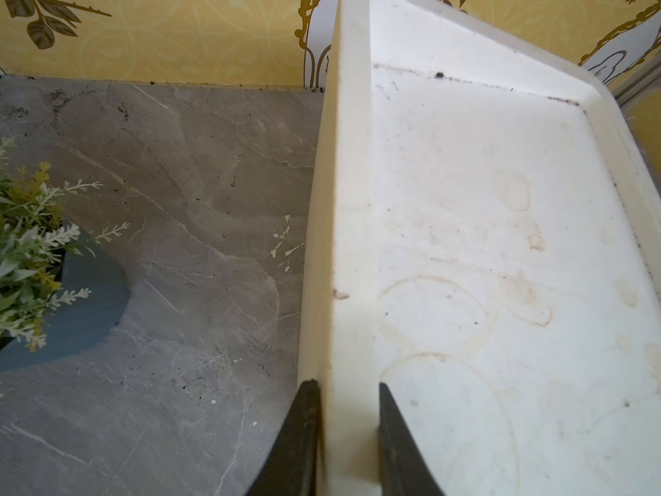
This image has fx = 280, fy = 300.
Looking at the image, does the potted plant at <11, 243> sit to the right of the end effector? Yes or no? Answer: No
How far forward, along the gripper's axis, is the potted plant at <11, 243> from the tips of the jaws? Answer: Roughly 8.1 cm
